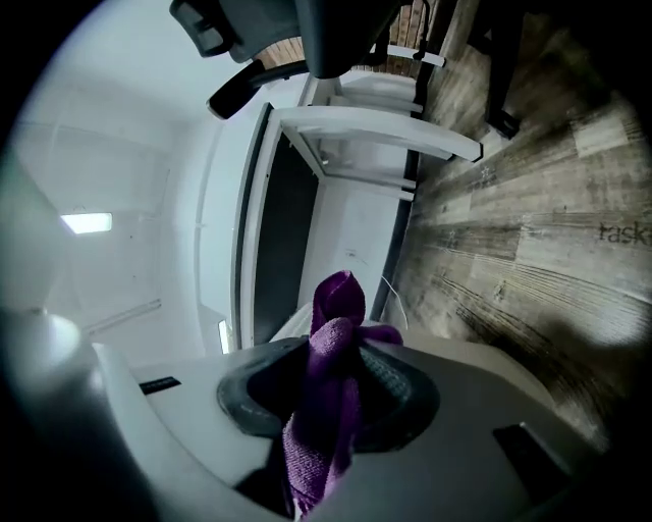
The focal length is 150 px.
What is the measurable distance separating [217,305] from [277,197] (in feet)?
5.638

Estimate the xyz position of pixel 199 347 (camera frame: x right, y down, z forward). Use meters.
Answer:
(-2.051, 1.322, 1.827)

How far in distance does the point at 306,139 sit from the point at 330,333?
848 mm

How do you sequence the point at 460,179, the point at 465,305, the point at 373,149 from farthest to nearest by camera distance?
the point at 373,149
the point at 460,179
the point at 465,305

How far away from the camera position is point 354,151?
3.456ft

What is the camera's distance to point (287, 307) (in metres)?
1.088

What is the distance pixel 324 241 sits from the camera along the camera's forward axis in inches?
47.86

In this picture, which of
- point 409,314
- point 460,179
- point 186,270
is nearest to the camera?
point 460,179

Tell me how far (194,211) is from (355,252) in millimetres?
1903

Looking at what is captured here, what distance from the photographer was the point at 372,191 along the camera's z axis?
1.069 m

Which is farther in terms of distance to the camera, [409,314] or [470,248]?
[409,314]

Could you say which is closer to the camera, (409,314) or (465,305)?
(465,305)

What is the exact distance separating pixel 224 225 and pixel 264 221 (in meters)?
1.206

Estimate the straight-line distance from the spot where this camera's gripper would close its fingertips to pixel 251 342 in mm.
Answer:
644

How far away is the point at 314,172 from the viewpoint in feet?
3.169

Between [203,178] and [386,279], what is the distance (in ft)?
7.260

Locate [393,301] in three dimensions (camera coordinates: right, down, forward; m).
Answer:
(0.450, 0.263, 1.013)

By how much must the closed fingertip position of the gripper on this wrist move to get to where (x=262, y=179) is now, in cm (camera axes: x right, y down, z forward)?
(-21.4, -33.0, 34.5)

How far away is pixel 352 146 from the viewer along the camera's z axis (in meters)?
1.046

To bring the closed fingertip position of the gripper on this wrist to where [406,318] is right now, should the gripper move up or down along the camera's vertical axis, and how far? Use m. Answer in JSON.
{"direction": "down", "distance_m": 0.234}

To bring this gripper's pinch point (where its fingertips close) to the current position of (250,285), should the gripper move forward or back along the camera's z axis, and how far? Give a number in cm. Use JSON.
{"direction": "forward", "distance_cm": 41.9}

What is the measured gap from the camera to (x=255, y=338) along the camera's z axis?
677mm

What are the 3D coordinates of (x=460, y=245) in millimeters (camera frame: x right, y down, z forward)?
(439, -61, 420)

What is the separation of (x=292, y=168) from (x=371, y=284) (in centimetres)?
98.1

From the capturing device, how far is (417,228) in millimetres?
868

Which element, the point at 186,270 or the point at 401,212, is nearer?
the point at 401,212

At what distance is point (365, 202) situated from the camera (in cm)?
111.7
